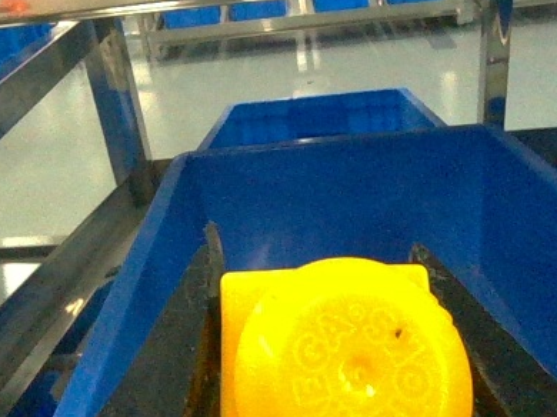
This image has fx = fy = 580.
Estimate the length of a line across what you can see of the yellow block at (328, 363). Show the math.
True size ≈ 3.1 cm
Endpoints: (222, 363), (469, 363)
Size in pixels = 469 − 222 = 247 px
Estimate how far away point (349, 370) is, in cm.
6.5
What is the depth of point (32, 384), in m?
0.630
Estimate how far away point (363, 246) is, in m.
0.661
